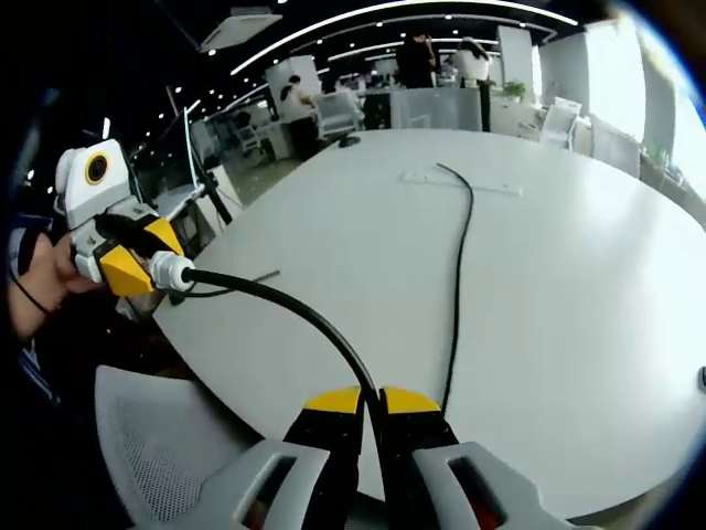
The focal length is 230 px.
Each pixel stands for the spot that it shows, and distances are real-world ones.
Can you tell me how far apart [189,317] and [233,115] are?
18.948 ft

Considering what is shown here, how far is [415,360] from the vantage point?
0.245 metres

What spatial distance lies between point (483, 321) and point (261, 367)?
0.954 ft

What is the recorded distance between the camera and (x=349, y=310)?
313 millimetres

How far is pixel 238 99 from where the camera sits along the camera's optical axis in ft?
12.366

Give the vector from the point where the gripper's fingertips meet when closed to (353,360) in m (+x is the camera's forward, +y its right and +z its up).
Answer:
(-0.008, -0.009, 0.017)

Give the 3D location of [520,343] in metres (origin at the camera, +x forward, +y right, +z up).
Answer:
(0.223, 0.185, -0.082)

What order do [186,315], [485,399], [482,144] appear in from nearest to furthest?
[485,399] < [186,315] < [482,144]

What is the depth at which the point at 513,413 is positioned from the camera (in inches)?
6.78

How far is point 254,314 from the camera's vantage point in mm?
343

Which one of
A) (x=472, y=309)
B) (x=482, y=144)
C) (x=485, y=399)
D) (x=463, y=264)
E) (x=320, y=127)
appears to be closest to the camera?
(x=485, y=399)

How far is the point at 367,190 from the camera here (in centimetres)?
54.7

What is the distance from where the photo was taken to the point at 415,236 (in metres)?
0.390

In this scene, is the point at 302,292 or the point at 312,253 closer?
the point at 302,292

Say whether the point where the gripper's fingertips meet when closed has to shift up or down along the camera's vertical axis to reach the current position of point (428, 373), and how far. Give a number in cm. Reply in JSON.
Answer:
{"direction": "down", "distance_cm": 4.6}

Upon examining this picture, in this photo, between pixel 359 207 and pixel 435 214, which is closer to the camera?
pixel 435 214

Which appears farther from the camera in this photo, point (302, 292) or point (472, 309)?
point (302, 292)

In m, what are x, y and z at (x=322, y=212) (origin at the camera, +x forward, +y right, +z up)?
(0.515, -0.094, 0.141)

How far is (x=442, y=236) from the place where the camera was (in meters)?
0.377

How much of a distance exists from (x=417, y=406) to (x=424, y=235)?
0.340 meters

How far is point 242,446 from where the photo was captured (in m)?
0.203

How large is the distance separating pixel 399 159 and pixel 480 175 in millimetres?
262

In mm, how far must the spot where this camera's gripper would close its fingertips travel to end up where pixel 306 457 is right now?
81

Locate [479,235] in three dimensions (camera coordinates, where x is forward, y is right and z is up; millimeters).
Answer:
(360, 197, 66)

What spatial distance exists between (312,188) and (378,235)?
33.3 centimetres

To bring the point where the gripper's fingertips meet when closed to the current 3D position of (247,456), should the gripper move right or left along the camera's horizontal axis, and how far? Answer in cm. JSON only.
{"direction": "left", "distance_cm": 3.7}

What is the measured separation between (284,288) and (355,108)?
8.474 feet
